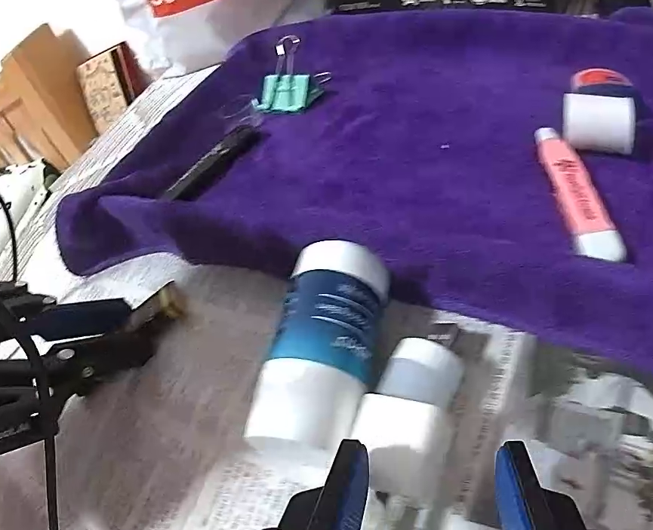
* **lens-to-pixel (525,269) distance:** 13.1 centimetres.
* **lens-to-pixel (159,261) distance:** 26.1 centimetres.
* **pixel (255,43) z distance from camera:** 34.8 centimetres.
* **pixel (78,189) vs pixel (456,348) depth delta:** 23.1 centimetres.
